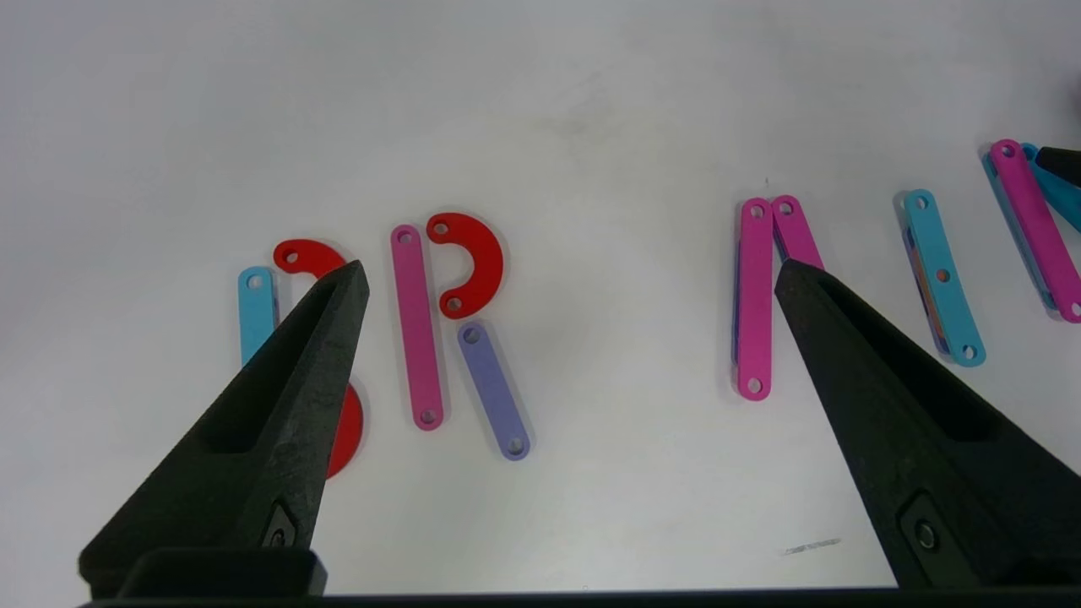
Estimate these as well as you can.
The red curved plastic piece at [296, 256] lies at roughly 347 mm from the camera.
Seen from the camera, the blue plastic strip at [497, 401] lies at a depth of 328 mm.
